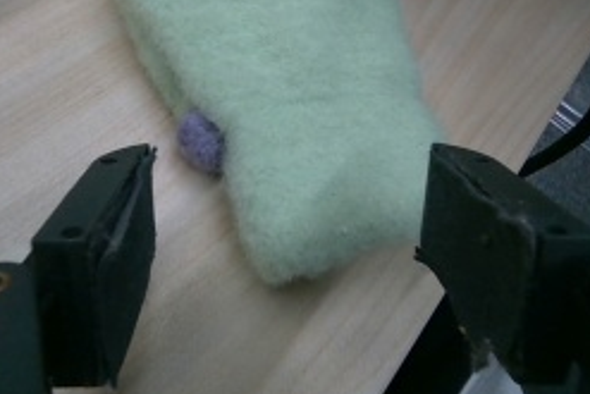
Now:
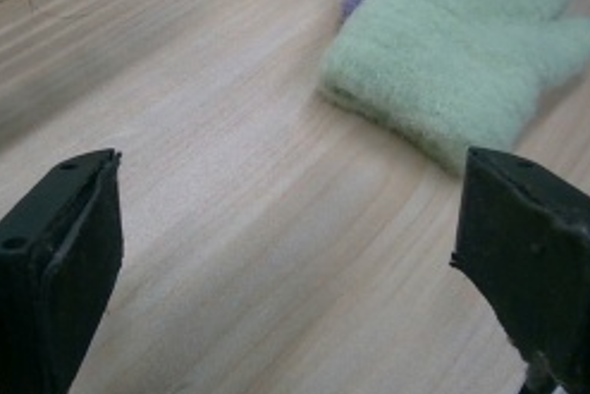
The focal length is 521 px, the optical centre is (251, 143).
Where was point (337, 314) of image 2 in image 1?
[190, 303]
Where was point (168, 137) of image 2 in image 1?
[12, 110]
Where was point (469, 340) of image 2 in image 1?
[338, 329]
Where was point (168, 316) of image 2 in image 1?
out of view
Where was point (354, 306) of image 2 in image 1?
[210, 295]
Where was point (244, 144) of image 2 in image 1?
[102, 119]
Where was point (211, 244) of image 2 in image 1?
hidden
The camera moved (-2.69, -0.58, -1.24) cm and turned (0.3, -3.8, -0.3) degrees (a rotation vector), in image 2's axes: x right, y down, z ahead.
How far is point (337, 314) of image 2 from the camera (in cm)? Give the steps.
Match in image 1: (190, 303)
Lens distortion: small
Without the rotation = (190, 303) rotated by (-0.3, 3.8, 0.3) degrees = (224, 305)
Shift in x = 224 - 337 = -113 px
Pixels from centre = 224 - 251 = -27 px
Depth = (focal length * move right - pixels from centre * move ahead) / shift = (521 * (-2.69) - (-27) * (-1.24)) / (-113) = (-1401.49 - 33.48) / (-113) = -1434.97 / (-113) = 12.7 cm
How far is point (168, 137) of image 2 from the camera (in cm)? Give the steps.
Match in image 1: (12, 110)
Lens distortion: small
Without the rotation = (12, 110) rotated by (-0.3, 3.8, 0.3) degrees = (53, 112)
Shift in x = 53 - 168 = -115 px
Pixels from centre = 53 - 251 = -198 px
Depth = (focal length * move right - pixels from centre * move ahead) / shift = (521 * (-2.69) - (-198) * (-1.24)) / (-115) = (-1401.49 - 245.52) / (-115) = -1647.01 / (-115) = 14.3 cm
